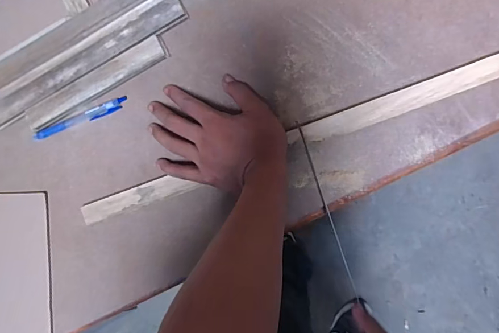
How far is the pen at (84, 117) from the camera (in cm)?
45.9
